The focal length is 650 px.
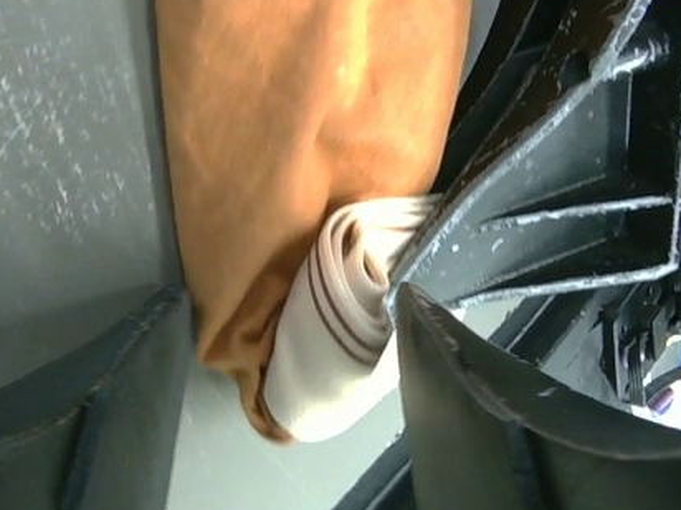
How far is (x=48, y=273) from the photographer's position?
0.413ft

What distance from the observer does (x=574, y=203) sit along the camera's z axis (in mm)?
173

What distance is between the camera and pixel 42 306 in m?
0.13

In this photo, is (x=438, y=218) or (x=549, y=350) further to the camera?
(x=549, y=350)

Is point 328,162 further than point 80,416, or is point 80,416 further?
point 328,162

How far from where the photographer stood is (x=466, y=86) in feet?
0.60

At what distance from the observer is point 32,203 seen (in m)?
0.12

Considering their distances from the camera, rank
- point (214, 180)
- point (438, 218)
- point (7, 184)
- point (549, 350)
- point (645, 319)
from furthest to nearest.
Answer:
point (645, 319) > point (549, 350) > point (438, 218) > point (214, 180) > point (7, 184)

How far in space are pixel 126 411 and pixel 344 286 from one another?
6.6 centimetres

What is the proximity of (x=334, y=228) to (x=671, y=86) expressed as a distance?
85 millimetres

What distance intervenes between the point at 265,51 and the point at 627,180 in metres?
0.10

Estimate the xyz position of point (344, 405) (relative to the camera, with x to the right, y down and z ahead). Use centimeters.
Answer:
(0.1, 3.5, 15.2)

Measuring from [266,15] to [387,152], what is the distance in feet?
0.14

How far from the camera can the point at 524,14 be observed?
0.17 meters

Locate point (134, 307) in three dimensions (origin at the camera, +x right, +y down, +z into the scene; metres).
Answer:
(-0.046, 0.012, 0.142)

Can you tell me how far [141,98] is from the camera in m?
0.14

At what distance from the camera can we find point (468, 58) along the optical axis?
227mm

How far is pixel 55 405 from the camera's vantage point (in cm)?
7.8

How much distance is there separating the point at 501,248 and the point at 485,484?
10.8 centimetres

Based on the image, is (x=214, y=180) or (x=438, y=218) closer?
(x=214, y=180)

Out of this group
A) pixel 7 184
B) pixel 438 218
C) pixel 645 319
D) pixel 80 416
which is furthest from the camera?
pixel 645 319

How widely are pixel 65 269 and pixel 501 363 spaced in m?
0.09

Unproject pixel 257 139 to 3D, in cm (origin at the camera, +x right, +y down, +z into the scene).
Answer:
(-1.8, -2.5, 13.5)
